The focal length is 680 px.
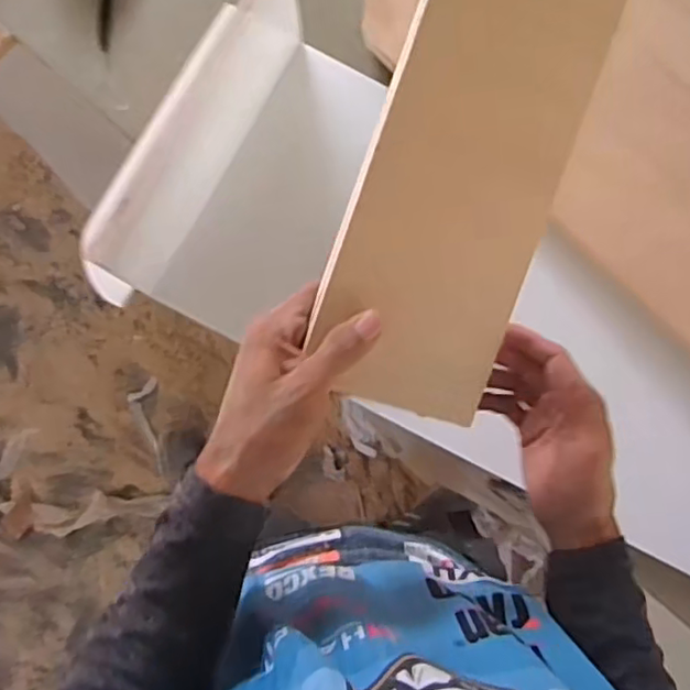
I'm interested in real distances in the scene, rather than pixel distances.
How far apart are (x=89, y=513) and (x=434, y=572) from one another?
43.02 inches

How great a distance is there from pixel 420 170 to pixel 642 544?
1.550ft

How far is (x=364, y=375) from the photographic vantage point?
16.84 inches

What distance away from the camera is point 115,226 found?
57.6cm

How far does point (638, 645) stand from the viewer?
44.4cm

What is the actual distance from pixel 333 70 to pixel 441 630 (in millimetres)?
533

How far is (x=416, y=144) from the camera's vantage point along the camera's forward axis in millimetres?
403

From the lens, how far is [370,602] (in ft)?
1.534

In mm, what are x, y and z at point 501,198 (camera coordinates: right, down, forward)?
(100, -93, 420)

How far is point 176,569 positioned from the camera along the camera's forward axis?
1.327 ft

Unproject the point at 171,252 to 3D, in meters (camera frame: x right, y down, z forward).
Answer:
(-0.157, -0.086, 0.645)

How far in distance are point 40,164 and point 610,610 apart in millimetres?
1416

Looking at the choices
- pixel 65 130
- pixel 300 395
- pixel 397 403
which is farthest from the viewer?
pixel 65 130

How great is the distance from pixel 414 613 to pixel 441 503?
0.871 metres

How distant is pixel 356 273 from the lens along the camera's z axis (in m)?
0.415

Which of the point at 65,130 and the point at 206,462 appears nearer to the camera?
the point at 206,462

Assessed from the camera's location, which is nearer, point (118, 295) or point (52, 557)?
point (118, 295)

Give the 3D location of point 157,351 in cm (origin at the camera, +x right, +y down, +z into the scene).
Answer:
(-37.7, 1.2, 145.2)

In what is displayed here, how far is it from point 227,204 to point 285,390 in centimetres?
33.1

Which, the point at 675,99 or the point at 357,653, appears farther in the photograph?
the point at 675,99

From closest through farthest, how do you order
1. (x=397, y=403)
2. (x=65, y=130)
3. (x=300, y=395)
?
(x=300, y=395) < (x=397, y=403) < (x=65, y=130)

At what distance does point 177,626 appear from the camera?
409 millimetres

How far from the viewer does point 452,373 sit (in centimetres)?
44.1
